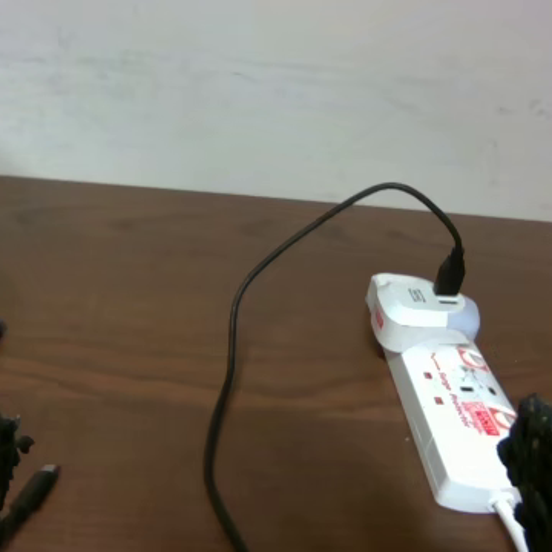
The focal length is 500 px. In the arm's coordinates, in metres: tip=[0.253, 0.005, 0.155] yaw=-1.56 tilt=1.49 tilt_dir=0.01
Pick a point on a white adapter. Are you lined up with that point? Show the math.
White adapter: pixel (423, 322)
Spot straight below the gripper: below the image
Offset right in the image: about 0.124 m
Offset up in the image: about 0.219 m
Image right, in the arm's axes = (cos(yaw), sin(yaw)) = (cos(-1.56), sin(-1.56)) = (0.011, -1.000)
Image up, in the arm's axes = (-sin(yaw), cos(yaw)) = (1.000, 0.011)
Move = offset right * image right + offset up * image up = 0.124 * (0.011, -1.000) + 0.219 * (1.000, 0.011) = (0.220, -0.122) m
Goal = tip + move = (0.253, 0.005) + (0.220, -0.122) = (0.473, -0.117) m
Distance to move = sqrt(0.220^2 + (-0.122)^2) = 0.252 m
Lined up (within 0.02 m)? 0.252 >= 0.02, so no
